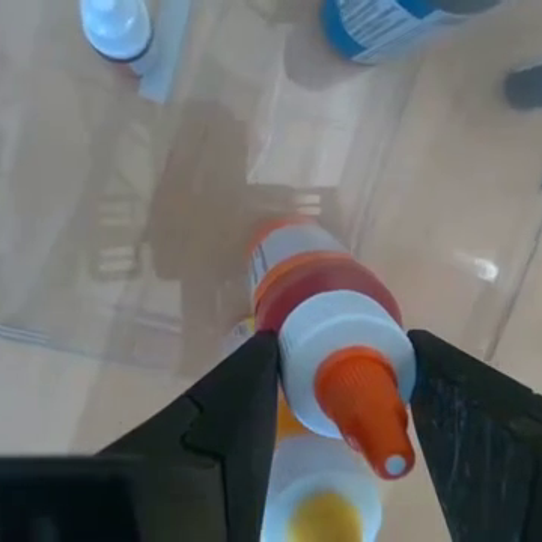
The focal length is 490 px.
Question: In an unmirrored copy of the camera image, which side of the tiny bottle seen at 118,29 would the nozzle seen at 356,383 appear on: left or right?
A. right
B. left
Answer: A. right

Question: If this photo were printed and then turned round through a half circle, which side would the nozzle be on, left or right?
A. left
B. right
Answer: A. left

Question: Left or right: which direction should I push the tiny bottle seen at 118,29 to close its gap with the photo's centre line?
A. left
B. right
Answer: B. right

